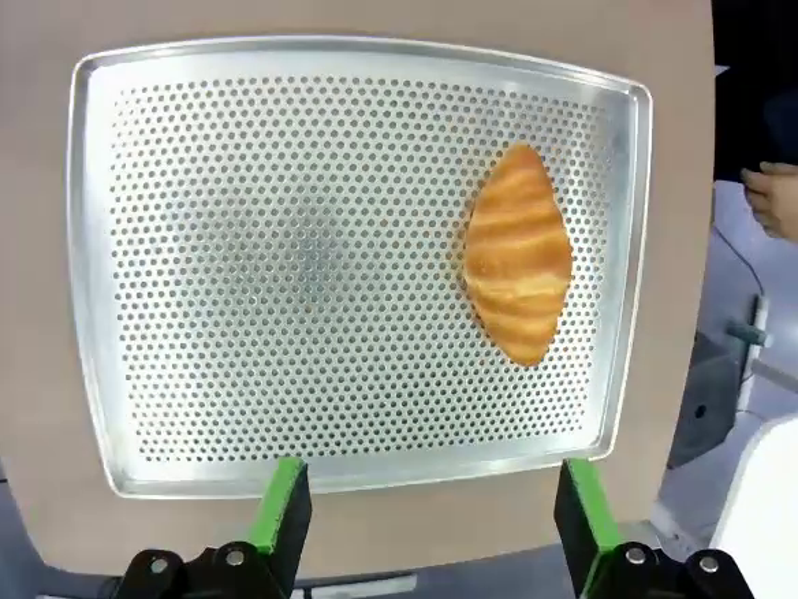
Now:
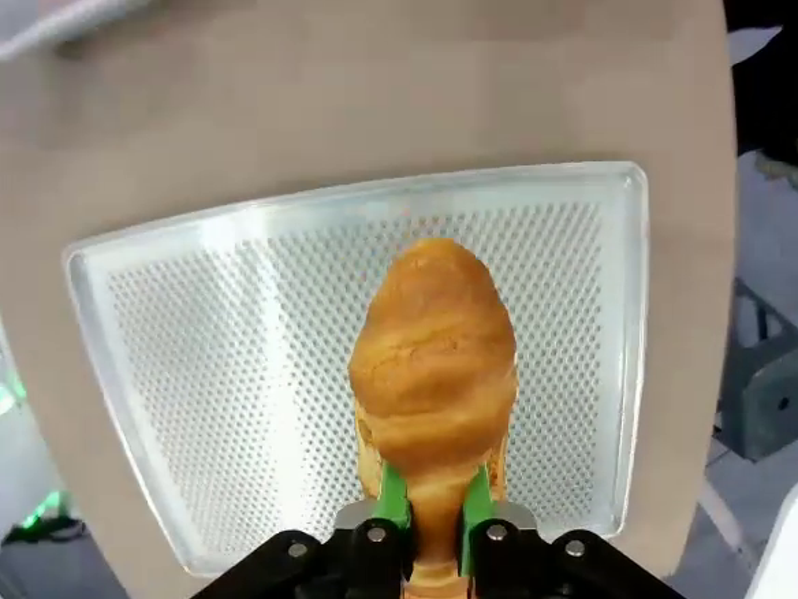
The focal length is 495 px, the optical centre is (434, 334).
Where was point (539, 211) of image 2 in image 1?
[563, 105]
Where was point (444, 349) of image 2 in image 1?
moved
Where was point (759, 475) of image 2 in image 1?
[662, 498]
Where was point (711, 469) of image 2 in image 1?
hidden
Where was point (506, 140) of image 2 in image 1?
[541, 39]
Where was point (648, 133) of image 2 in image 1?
[653, 65]
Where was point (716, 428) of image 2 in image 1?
hidden
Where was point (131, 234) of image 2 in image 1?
[152, 52]
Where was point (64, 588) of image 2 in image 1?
out of view
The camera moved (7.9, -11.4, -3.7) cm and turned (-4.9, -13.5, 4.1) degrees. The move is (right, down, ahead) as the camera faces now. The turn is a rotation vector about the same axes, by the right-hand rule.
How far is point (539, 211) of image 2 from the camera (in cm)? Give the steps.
In image 1: (563, 105)
Lens distortion: too large to triangulate
Depth by eye ≈ 30.5 cm
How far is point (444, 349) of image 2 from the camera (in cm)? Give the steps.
In image 1: it moved, so can't triangulate
Depth by eye ≈ 11.5 cm
